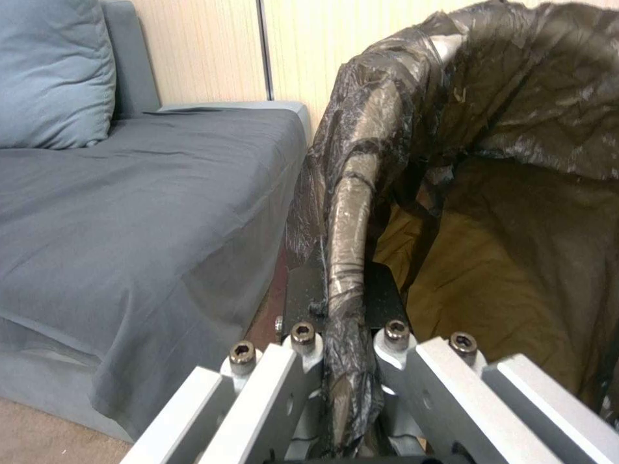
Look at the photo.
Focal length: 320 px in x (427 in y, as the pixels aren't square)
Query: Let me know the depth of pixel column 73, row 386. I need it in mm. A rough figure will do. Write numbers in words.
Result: four hundred eighty-nine millimetres
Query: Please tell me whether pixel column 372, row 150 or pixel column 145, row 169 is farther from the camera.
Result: pixel column 145, row 169
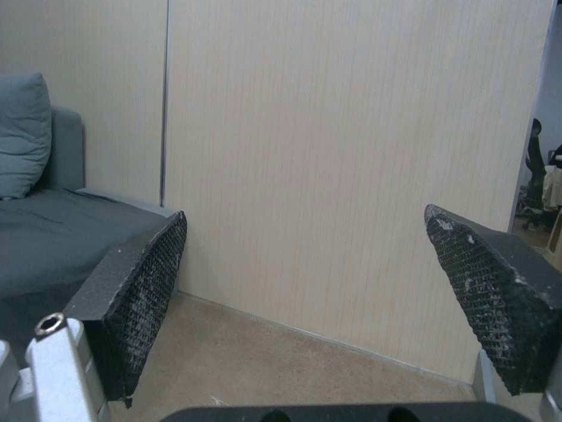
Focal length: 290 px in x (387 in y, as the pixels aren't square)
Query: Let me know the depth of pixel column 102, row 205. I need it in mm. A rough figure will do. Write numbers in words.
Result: one thousand one hundred twenty-nine millimetres
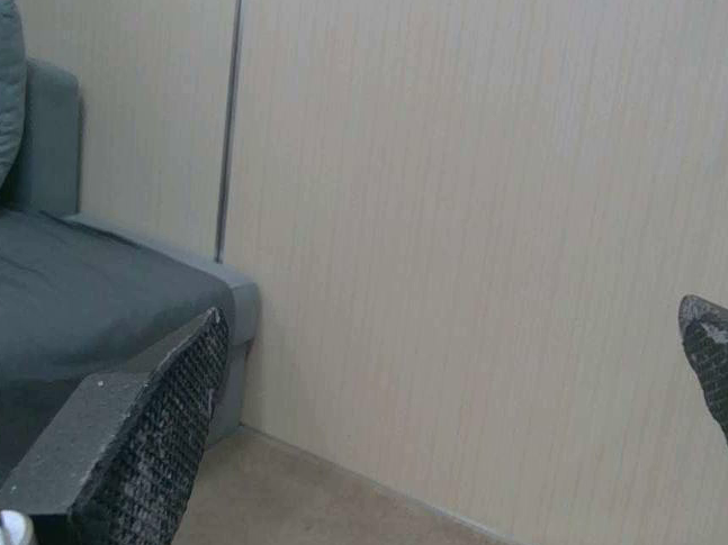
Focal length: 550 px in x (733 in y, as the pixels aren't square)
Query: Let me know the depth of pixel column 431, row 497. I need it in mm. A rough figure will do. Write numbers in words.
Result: one thousand one hundred thirty-seven millimetres
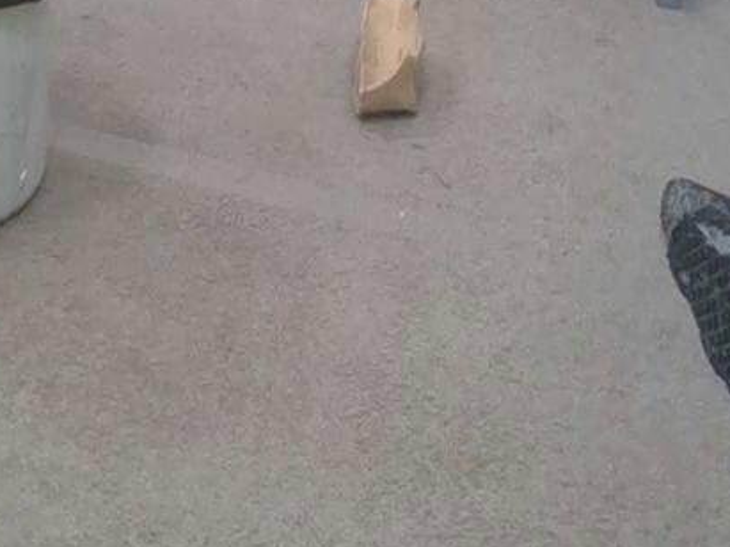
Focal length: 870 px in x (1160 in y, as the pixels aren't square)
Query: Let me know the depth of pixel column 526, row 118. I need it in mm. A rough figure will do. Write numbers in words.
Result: one thousand forty-two millimetres
